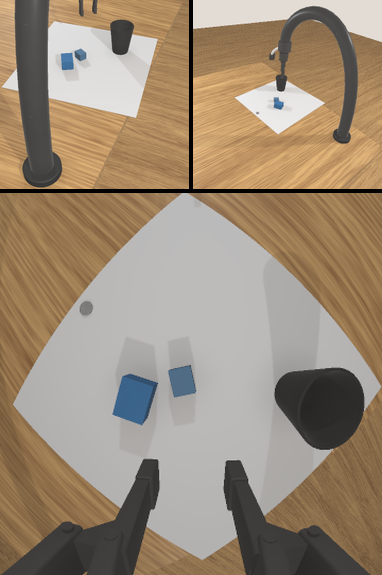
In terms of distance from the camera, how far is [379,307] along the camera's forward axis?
265 mm

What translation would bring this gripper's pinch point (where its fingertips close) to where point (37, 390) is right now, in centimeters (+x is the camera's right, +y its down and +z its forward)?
(-22.8, -3.8, 17.9)

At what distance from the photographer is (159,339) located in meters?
0.280

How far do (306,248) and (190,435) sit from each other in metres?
0.305

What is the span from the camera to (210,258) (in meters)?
0.265

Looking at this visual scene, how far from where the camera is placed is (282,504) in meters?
1.083

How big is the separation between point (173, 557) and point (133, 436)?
24.3 centimetres

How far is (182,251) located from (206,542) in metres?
0.436

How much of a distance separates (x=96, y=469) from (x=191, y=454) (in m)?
0.143

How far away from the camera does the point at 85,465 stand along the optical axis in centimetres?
30.7

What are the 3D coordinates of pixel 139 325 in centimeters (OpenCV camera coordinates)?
(-6.4, -7.3, 27.9)

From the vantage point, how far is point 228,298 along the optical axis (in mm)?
272

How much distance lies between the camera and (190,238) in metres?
0.261

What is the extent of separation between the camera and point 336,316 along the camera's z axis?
0.888 ft

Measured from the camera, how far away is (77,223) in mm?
260

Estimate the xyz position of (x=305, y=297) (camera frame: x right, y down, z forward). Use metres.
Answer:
(0.151, -0.114, 0.268)

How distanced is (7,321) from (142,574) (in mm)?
519

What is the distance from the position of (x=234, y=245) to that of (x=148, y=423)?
260 millimetres

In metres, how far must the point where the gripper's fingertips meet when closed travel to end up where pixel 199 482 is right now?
0.211

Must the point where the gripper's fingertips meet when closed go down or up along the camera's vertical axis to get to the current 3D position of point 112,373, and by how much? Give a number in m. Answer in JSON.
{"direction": "up", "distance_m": 0.061}

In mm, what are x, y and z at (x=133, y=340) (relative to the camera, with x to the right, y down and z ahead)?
(-72, -55, 281)
